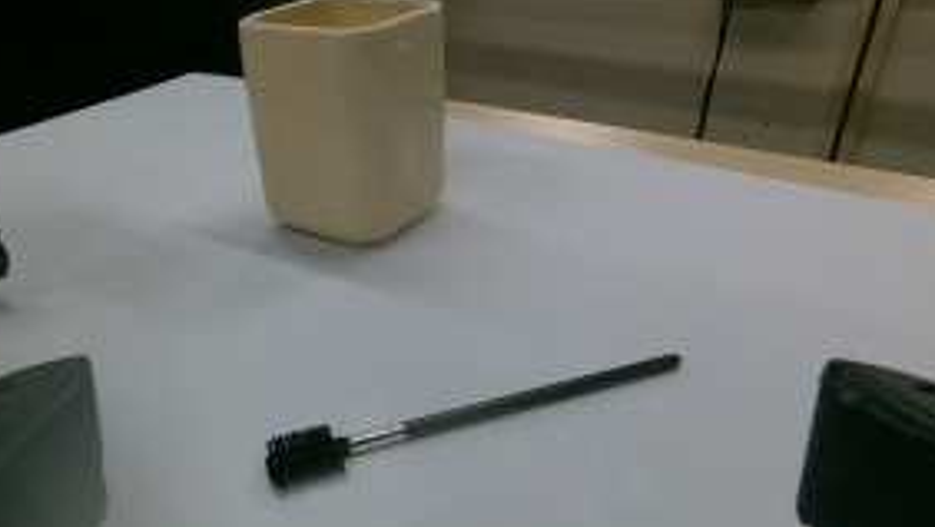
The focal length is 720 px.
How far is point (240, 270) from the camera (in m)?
0.369
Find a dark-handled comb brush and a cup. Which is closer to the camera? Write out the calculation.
Dark-handled comb brush: at (310, 455), depth ≈ 24.6 cm
Cup: at (343, 51), depth ≈ 31.9 cm
Depths: 24.6 < 31.9
Closer: dark-handled comb brush
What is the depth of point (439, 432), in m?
0.258
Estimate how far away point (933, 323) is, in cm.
29.3
